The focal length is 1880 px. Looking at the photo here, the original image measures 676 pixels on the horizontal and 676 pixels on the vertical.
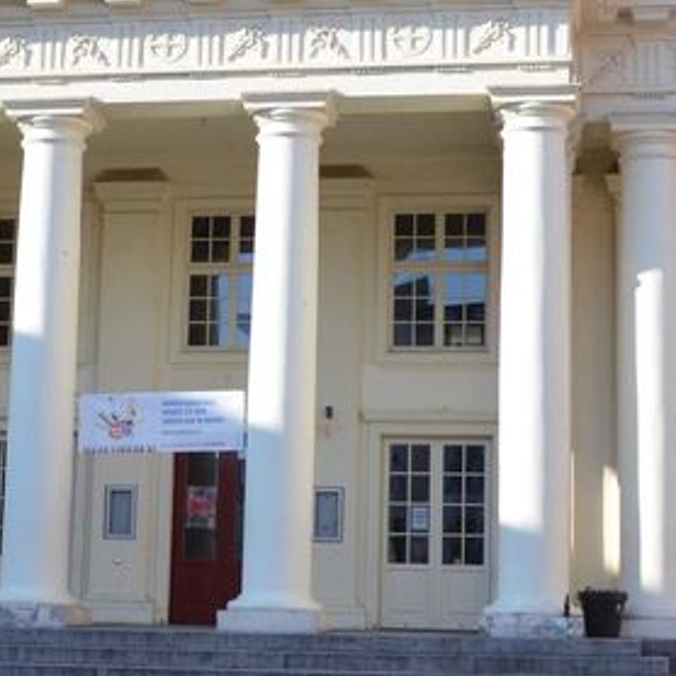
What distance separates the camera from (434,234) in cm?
2408

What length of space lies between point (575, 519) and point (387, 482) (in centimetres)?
254

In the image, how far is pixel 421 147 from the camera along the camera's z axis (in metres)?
23.2

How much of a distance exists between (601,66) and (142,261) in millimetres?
6852

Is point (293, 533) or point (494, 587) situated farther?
point (494, 587)

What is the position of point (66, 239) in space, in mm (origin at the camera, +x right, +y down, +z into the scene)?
(-2956, -1074, 20397)

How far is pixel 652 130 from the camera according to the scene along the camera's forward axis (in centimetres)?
2054

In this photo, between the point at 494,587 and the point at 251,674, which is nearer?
the point at 251,674

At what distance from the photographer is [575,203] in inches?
908

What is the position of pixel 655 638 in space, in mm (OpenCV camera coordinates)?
(3272, 3097, 19650)

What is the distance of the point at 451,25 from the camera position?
1984 centimetres

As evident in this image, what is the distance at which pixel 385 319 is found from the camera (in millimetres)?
23964

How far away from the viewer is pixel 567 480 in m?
19.3

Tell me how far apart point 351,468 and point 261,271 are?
4546mm

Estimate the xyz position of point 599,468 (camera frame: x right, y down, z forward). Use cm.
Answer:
(311, 155, 2259)

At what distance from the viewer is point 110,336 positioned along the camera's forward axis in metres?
24.3

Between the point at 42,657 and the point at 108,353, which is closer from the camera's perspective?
the point at 42,657

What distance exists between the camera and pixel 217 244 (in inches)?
968

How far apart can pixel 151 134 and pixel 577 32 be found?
5.69 meters

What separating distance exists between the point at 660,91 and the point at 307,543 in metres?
6.26

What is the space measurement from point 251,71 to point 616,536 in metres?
7.06
